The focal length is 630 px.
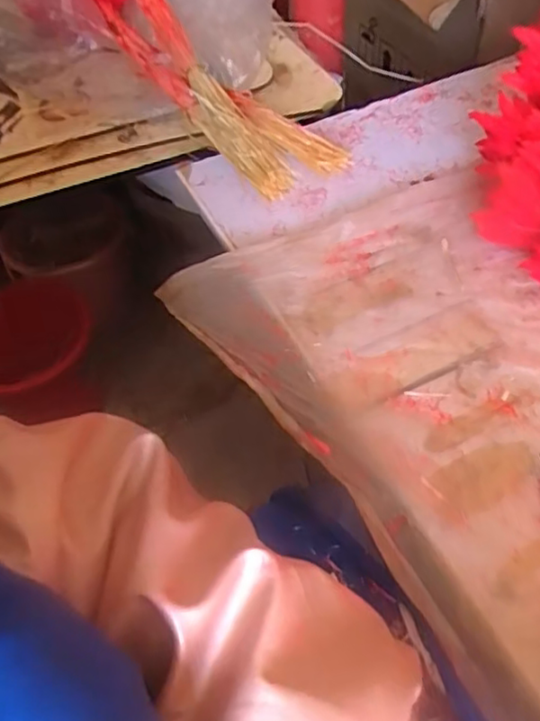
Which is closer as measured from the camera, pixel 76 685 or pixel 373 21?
pixel 76 685

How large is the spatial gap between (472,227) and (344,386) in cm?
20.6

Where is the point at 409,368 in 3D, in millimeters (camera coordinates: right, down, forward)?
(106, 6, 477)

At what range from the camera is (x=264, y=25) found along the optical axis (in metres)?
0.840

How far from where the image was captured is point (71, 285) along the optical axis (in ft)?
3.148

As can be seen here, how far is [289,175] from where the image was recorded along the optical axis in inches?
23.26

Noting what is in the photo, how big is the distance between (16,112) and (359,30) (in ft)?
2.219

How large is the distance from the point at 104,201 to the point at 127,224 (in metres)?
0.059

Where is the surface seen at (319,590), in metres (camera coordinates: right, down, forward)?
(0.023, 0.103, 0.288)

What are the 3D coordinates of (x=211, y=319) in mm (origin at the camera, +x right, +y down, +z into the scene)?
(-47, -33, 509)

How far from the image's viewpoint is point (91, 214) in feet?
3.409

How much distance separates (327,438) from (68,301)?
24.69 inches

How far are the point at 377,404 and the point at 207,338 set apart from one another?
144 millimetres

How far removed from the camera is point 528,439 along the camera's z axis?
0.433m

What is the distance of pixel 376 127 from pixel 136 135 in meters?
0.287

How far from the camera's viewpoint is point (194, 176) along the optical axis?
2.128ft

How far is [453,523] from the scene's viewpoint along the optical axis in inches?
15.74

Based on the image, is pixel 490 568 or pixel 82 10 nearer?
pixel 490 568

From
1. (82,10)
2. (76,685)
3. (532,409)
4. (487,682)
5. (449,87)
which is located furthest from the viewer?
(82,10)

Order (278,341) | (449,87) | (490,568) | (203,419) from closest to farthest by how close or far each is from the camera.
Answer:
(490,568) < (278,341) < (449,87) < (203,419)

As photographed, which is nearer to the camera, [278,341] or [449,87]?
[278,341]

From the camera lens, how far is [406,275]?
53.4 cm

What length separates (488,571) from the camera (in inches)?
14.97
